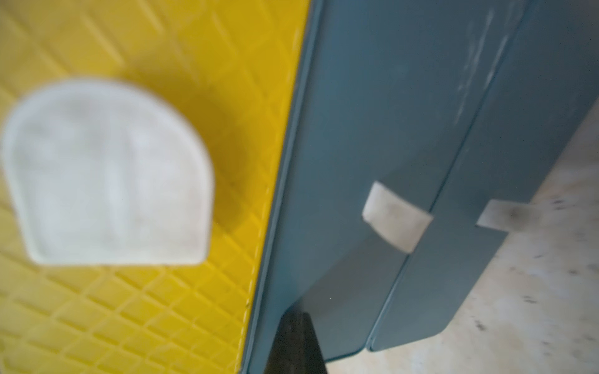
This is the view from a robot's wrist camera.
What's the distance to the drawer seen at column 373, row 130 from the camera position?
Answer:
61 millimetres
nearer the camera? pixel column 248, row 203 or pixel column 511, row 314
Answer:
Pixel column 248, row 203
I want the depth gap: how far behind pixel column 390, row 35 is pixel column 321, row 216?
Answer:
21 millimetres
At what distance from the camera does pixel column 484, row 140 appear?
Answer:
78 millimetres
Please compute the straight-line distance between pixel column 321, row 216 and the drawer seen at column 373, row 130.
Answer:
30 millimetres
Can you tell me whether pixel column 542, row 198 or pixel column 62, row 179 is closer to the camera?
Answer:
Pixel column 62, row 179
